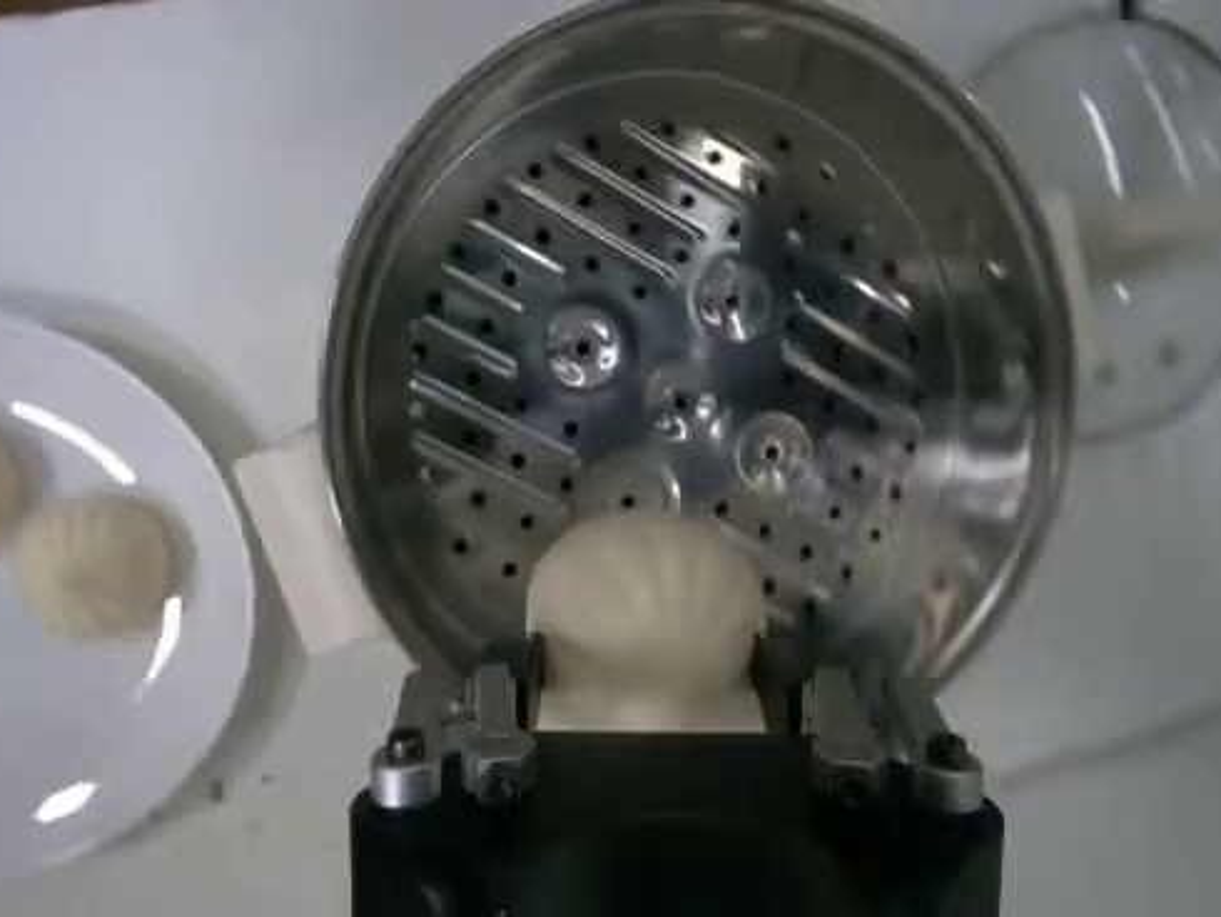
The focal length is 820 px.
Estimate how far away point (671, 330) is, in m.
0.360
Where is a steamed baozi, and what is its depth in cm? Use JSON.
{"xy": [93, 559], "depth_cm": 46.0}
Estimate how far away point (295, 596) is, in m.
0.299
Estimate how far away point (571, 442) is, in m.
0.361
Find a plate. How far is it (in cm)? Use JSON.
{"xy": [21, 736], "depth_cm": 46.6}
